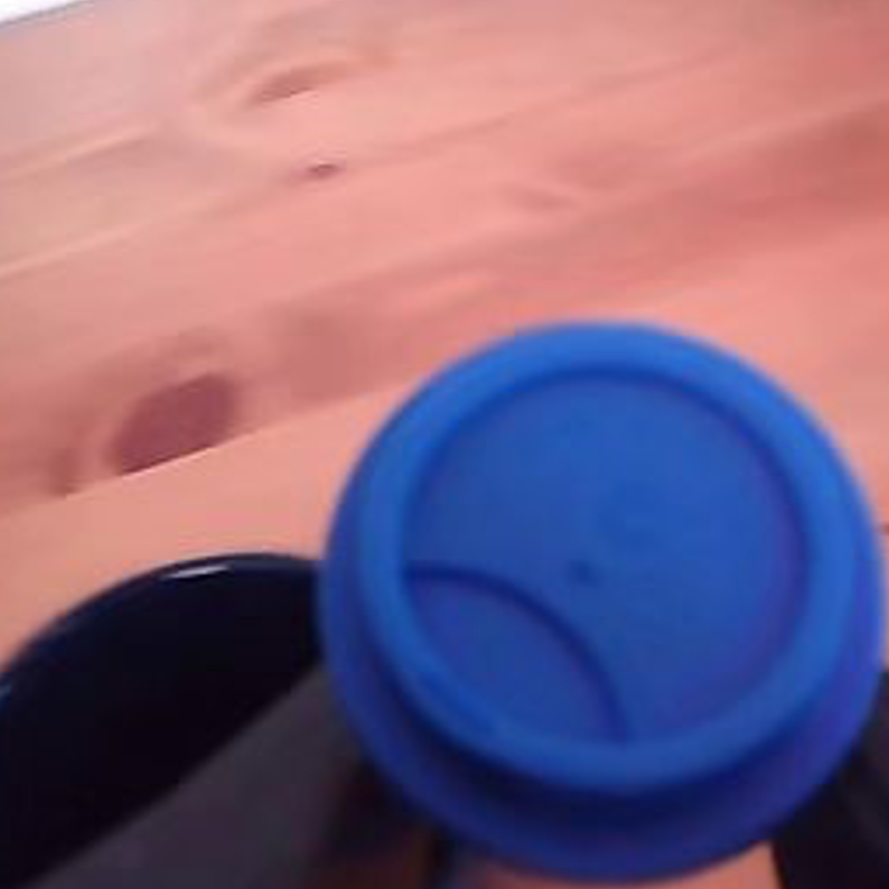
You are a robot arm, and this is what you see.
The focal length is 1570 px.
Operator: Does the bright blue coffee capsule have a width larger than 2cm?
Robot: yes
